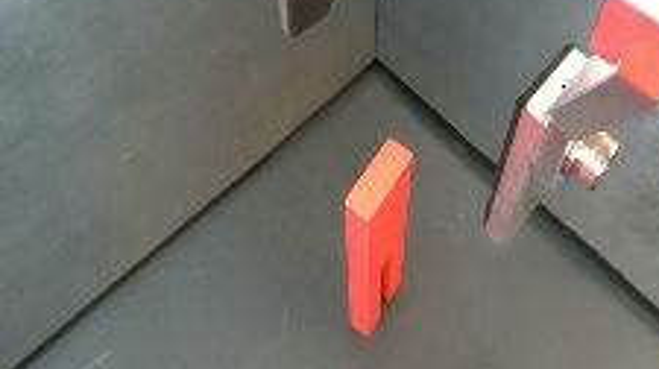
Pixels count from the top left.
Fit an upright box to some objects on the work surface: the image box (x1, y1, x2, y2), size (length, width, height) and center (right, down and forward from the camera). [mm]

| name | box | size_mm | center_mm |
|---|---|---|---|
| red arch block | [346, 138, 413, 337] | [42, 19, 101] | [29, 32, 267] |

